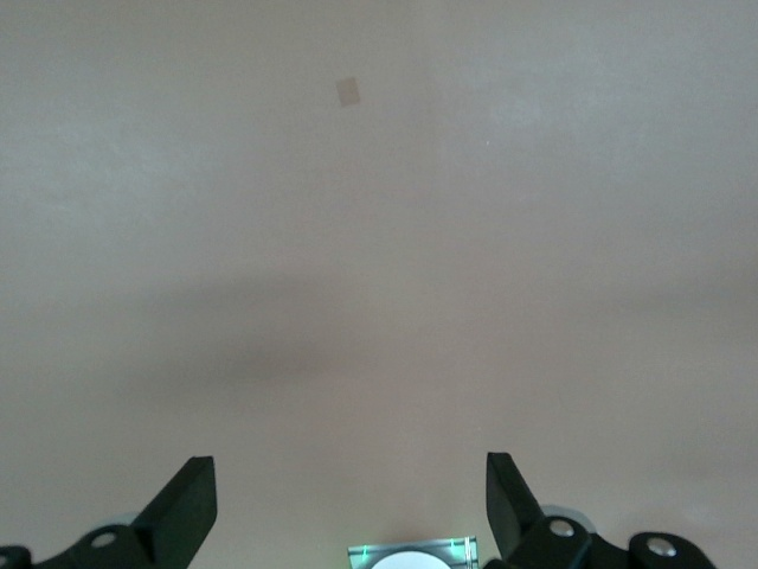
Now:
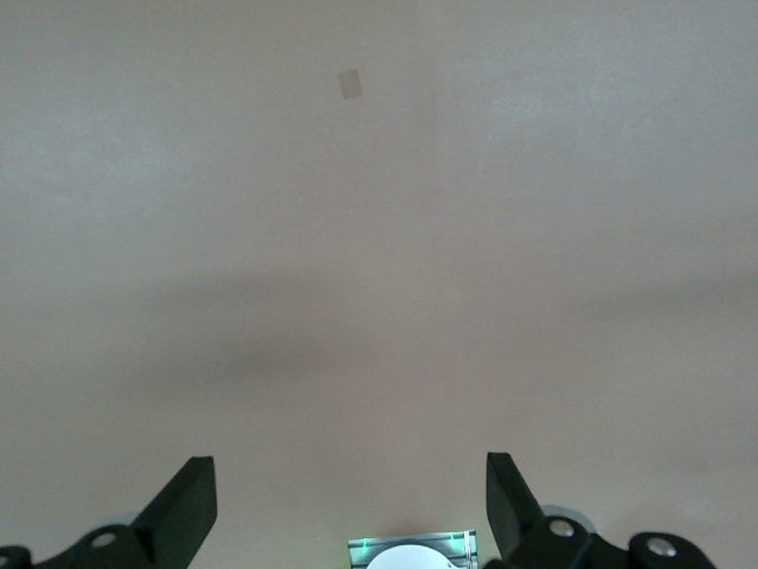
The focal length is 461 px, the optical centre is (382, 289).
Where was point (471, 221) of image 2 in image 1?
[470, 227]
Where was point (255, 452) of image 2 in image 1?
[255, 459]
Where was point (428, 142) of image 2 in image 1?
[426, 149]
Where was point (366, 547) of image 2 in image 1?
[366, 554]
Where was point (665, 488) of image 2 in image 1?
[666, 494]
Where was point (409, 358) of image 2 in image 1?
[408, 364]
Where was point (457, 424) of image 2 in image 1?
[457, 430]
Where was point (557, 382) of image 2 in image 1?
[557, 387]
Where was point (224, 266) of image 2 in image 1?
[223, 273]
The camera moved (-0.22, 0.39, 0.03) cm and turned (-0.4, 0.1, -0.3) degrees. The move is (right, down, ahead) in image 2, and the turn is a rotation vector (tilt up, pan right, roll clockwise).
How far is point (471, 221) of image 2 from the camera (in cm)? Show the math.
In image 1: (470, 227)
Lens distortion: small
With the camera's turn undone = (470, 227) rotated by (0.4, -0.1, 0.3) degrees = (470, 224)
Disparity in y = 224 - 221 = 3 px, too small to triangulate
Estimated depth: about 57.1 cm
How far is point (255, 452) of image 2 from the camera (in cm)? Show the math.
In image 1: (255, 459)
Lens distortion: small
With the camera's turn undone = (255, 459) rotated by (0.4, -0.1, 0.3) degrees = (254, 455)
Disparity in y = 455 - 452 = 3 px, too small to triangulate
Estimated depth: about 65.5 cm
